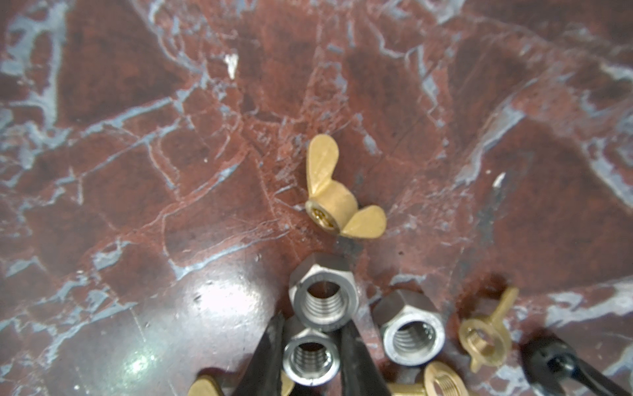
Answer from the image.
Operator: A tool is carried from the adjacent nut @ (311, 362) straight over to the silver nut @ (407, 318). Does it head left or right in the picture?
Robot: right
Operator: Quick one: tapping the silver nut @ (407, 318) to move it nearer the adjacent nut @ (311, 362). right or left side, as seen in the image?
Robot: right
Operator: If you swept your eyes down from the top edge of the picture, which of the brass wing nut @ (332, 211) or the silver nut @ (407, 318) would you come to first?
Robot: the brass wing nut
